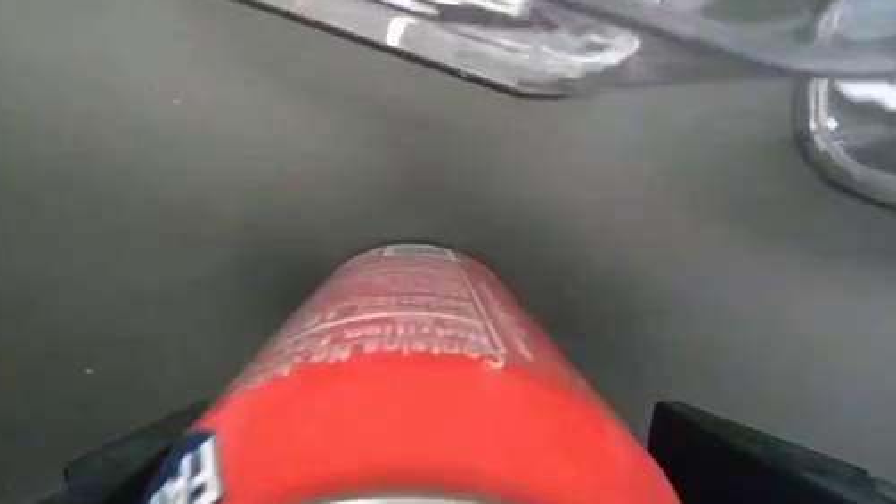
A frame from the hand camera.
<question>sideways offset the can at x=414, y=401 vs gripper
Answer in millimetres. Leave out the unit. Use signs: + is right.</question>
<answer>-8</answer>
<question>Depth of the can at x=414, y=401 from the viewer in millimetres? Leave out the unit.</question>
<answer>57</answer>
